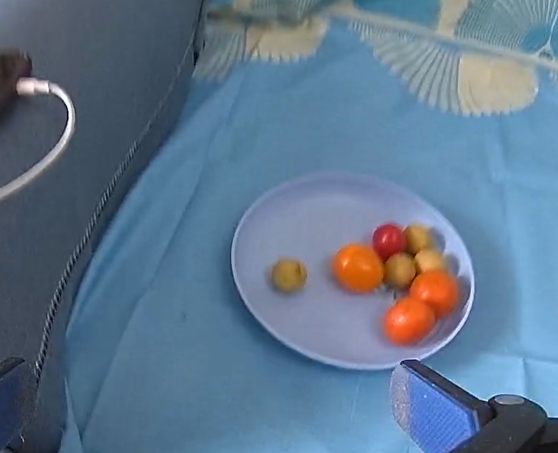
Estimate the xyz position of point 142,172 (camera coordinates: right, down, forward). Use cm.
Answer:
(-12.4, -5.0, 48.8)

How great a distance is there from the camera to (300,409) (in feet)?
1.169

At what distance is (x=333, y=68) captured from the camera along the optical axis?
0.626 meters

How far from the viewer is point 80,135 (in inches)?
15.05

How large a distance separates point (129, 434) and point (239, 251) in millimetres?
161

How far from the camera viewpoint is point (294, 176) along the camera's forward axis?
1.687 ft

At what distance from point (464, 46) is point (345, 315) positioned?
45.5cm

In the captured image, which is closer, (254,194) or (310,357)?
(310,357)

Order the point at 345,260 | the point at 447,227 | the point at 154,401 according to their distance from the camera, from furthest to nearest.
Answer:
the point at 447,227 → the point at 345,260 → the point at 154,401

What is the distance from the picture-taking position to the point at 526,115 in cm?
61.4

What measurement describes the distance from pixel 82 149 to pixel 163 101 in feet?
0.560

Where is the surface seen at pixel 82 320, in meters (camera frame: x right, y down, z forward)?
(-0.147, 0.072, 0.390)

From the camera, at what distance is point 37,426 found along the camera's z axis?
11.65 inches

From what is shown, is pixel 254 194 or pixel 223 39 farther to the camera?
pixel 223 39

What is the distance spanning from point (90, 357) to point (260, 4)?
0.498 m

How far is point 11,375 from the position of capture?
11.4 cm

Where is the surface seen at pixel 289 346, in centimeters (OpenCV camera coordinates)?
(0.8, 8.0, 36.2)

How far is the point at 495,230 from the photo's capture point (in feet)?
1.598

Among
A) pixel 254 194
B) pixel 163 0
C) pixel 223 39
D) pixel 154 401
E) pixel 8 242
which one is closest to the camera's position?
pixel 8 242

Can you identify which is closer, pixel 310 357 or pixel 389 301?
pixel 310 357

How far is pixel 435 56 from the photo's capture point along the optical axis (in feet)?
2.136

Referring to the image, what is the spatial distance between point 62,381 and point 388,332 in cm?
23.0

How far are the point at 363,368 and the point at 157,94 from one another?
0.330m
